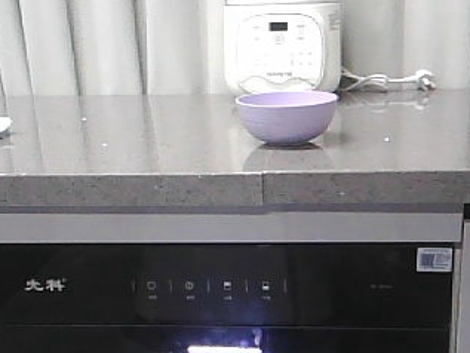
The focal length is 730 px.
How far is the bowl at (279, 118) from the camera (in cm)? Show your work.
Actual size ≈ 11.8 cm
Opposite edges: (240, 118), (332, 118)
Size in pixels = 332 - 240 = 92 px
Distance from the camera = focal length × actual size / size in pixels = 730 × 11.8 / 92 = 93.6 cm
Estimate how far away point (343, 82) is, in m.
1.434
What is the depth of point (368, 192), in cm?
83.2
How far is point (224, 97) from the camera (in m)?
1.389
